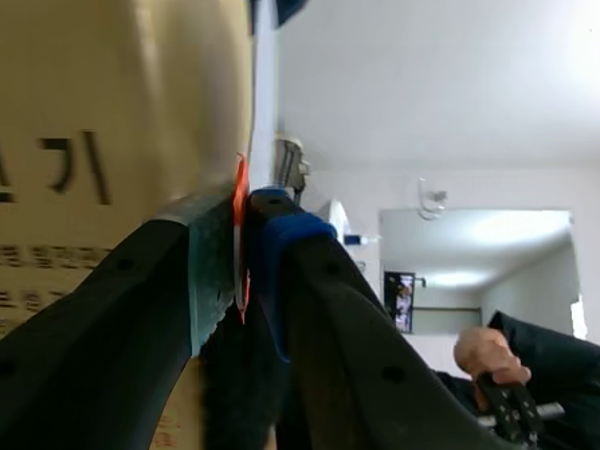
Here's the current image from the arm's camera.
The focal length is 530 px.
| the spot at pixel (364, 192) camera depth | 2533 millimetres |
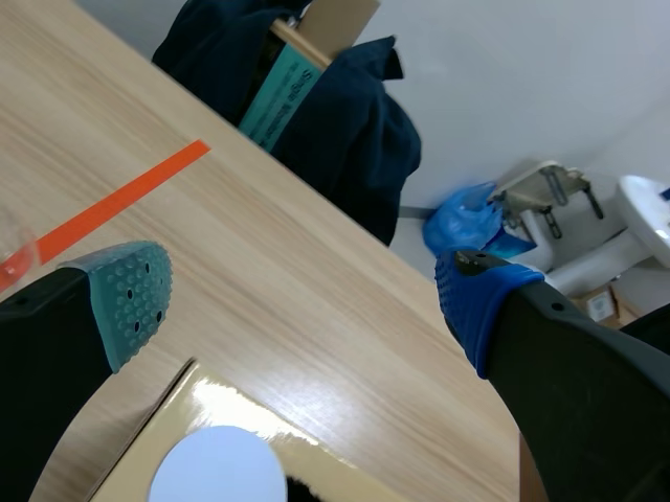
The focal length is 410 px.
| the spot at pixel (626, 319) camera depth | 1800 millimetres |
